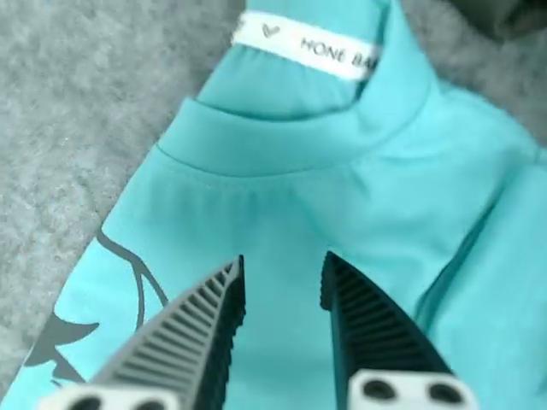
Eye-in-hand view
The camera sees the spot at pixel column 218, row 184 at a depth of 15 cm.
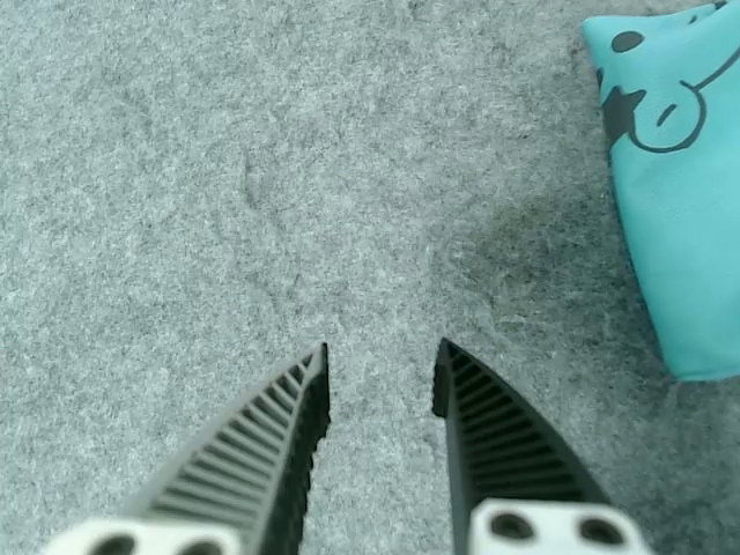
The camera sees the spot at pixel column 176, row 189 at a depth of 26 cm.
